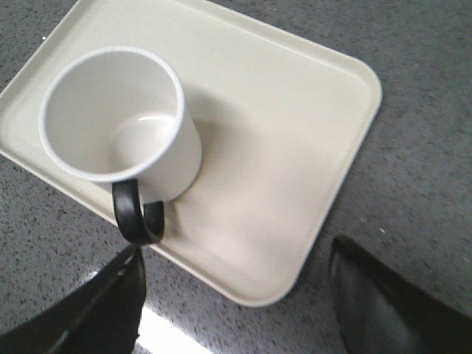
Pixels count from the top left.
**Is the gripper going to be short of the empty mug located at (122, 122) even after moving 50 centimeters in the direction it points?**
No.

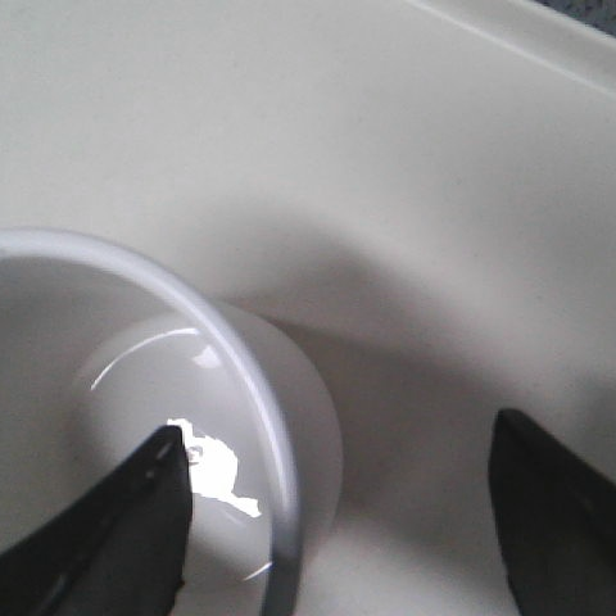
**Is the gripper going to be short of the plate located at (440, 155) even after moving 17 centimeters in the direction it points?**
No.

